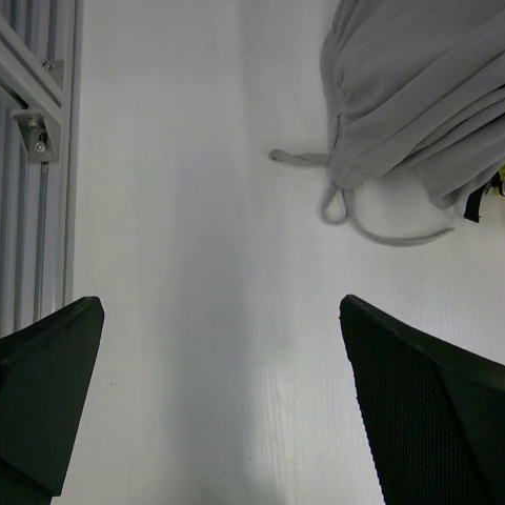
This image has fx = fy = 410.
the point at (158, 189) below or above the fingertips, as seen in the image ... Above
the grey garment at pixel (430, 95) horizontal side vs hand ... Right
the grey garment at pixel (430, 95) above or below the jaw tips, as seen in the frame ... Above
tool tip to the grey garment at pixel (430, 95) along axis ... 164 mm
